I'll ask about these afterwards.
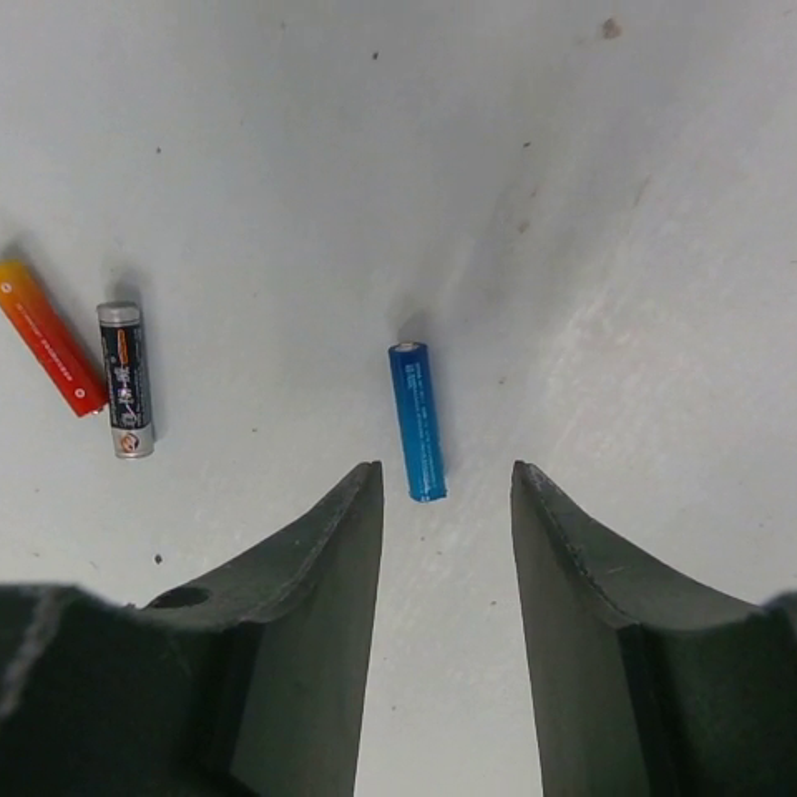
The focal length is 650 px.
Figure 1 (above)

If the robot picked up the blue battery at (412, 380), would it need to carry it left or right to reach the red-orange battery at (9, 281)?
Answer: Left
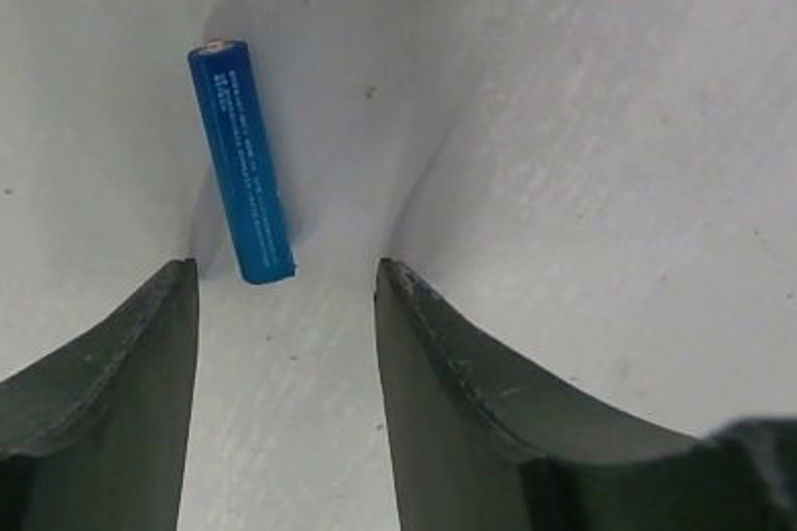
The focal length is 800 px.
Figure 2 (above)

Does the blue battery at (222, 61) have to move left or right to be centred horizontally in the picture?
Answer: Right
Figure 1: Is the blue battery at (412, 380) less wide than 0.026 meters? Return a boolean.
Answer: True
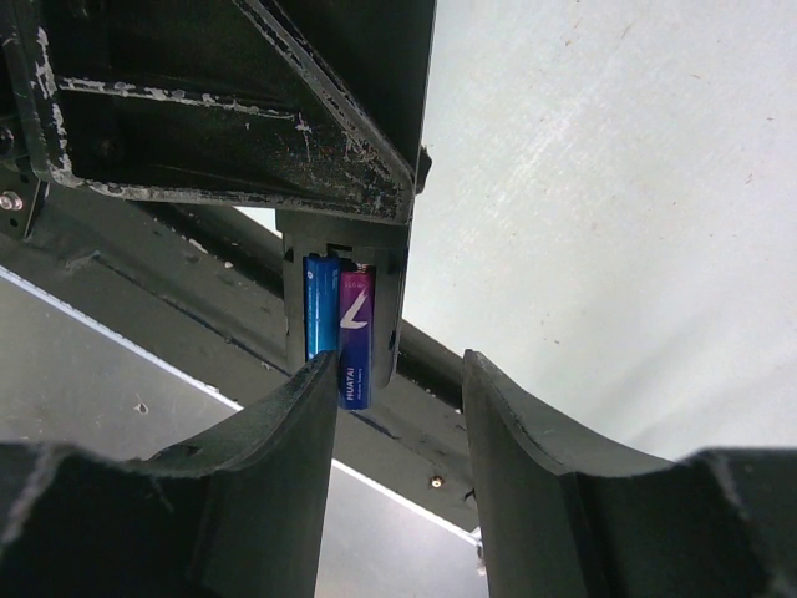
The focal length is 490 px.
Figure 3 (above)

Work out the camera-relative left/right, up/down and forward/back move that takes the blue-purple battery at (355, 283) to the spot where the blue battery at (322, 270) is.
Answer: 0.010 meters to the left; 0.004 meters up; 0.002 meters back
